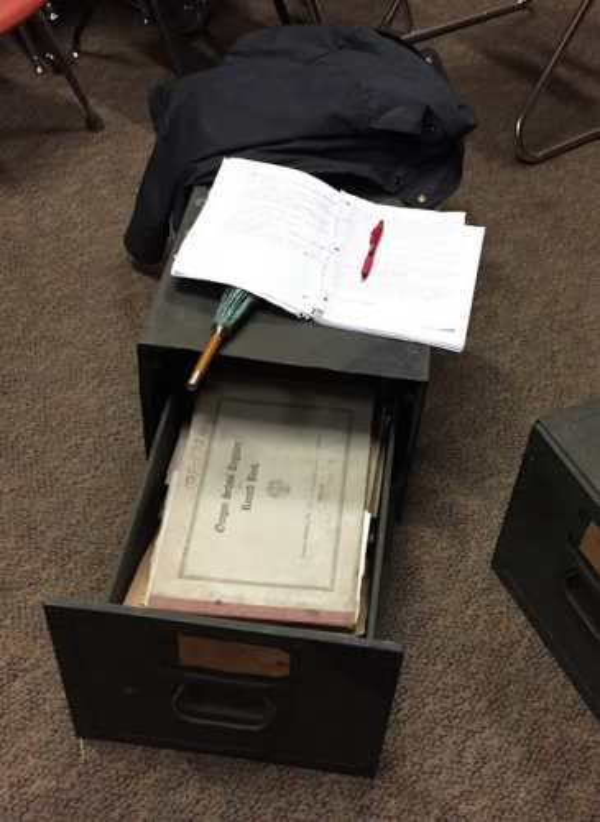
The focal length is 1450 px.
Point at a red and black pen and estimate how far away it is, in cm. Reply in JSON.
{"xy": [372, 249], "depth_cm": 210.1}
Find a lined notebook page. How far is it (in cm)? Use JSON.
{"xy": [263, 234], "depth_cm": 204.7}
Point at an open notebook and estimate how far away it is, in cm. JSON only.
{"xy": [331, 253], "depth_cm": 208.2}
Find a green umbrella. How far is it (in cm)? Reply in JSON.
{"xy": [222, 327], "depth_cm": 195.2}
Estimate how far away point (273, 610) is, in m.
1.875
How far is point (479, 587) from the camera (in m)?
2.141
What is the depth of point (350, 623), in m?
1.869
